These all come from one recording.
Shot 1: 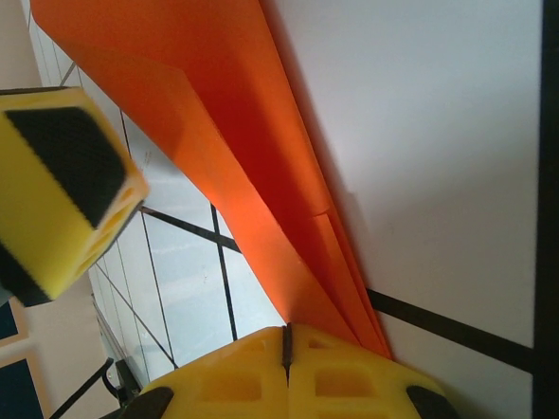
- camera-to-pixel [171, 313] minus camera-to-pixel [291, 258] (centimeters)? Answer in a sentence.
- Pixel [171, 313] sits 12.5 cm further back.
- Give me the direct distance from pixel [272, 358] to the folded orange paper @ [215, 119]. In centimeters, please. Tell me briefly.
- approx 5.7 cm
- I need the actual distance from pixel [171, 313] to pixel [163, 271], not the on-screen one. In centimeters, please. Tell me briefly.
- Around 2.7 cm, point to point.
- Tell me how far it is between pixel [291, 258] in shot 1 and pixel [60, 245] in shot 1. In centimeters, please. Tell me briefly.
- Just about 5.7 cm.
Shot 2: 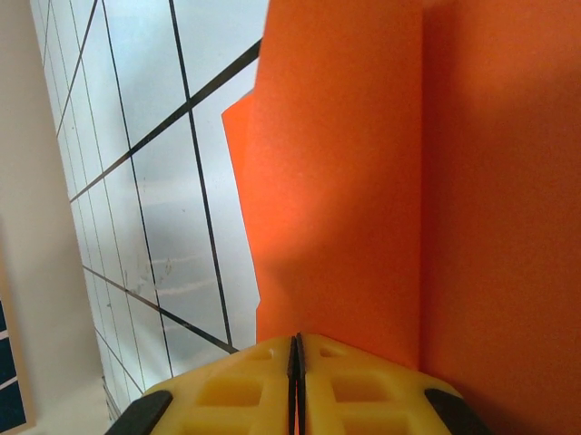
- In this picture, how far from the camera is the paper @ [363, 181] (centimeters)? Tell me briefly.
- Roughly 7.0 cm.
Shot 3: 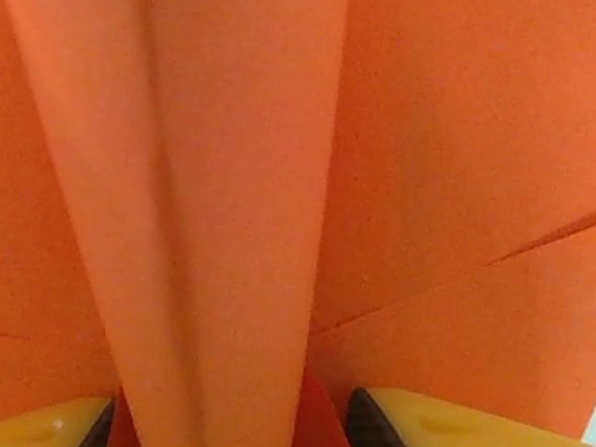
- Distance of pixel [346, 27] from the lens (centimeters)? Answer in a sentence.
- That's 8.3 cm.
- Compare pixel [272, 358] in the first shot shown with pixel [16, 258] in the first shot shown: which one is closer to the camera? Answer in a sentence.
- Pretty sure it's pixel [272, 358] in the first shot shown.
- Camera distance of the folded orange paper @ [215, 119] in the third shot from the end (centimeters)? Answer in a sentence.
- The camera is 9.3 cm from the folded orange paper @ [215, 119] in the third shot from the end.
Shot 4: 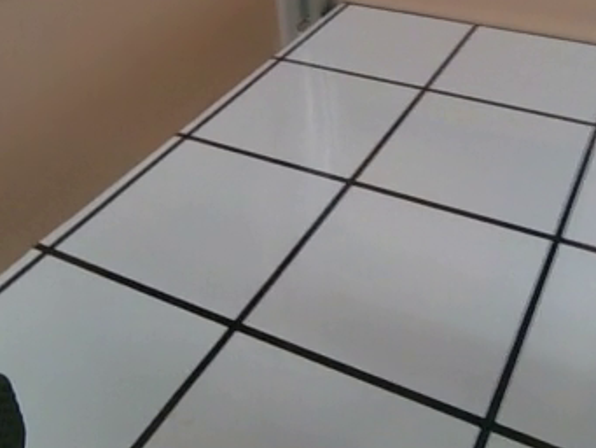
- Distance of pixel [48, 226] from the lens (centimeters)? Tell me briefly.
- 37.1 cm, roughly.
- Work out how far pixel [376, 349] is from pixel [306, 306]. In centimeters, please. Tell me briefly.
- Straight line: 3.4 cm.
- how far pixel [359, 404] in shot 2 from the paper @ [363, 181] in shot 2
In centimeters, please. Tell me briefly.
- Approximately 4.0 cm.
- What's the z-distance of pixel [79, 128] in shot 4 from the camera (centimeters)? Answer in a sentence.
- Its depth is about 37.1 cm.
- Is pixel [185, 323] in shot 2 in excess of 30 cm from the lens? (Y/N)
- N
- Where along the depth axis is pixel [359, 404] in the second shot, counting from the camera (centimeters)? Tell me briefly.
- Depth: 5.9 cm.
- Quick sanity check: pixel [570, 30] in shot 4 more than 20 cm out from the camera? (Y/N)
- Y
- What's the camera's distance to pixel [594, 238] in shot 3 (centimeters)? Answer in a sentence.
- It's 9.2 cm away.
